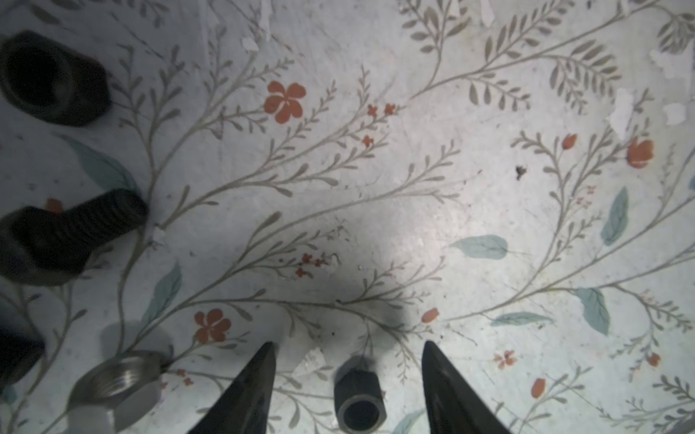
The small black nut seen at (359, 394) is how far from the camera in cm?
About 9.9 cm.
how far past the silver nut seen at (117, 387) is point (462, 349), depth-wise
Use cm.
About 2.8 cm.
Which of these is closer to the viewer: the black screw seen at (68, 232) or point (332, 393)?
The black screw seen at (68, 232).
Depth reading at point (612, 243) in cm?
About 10.8 cm.
